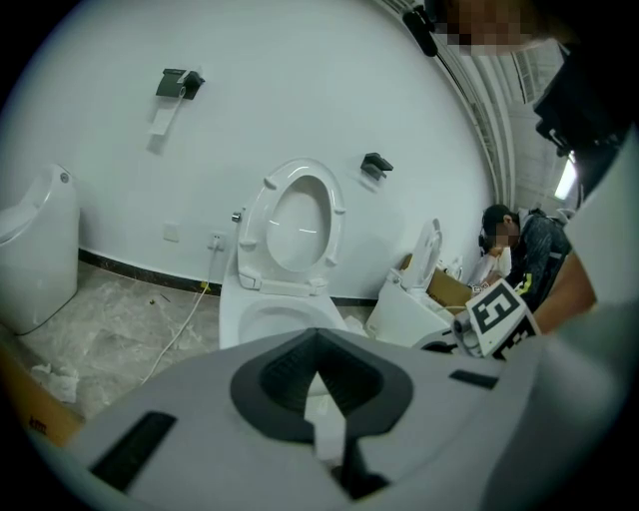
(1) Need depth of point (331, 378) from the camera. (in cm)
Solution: 8.5 centimetres from the camera.
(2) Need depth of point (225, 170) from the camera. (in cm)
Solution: 58.5 centimetres from the camera.
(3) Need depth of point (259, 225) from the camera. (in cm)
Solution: 40.7 centimetres from the camera.
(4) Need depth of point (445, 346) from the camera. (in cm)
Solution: 15.3 centimetres from the camera.
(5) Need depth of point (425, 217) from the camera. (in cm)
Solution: 124.7 centimetres from the camera.
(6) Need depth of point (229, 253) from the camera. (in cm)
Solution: 75.4 centimetres from the camera.
